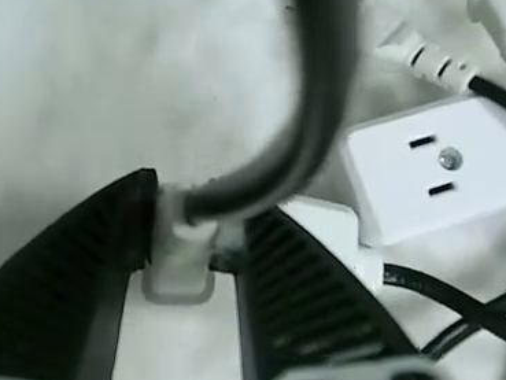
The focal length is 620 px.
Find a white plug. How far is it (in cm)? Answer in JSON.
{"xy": [444, 163], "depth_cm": 15.3}
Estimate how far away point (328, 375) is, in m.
0.081
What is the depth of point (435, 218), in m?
0.147
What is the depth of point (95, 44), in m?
0.186
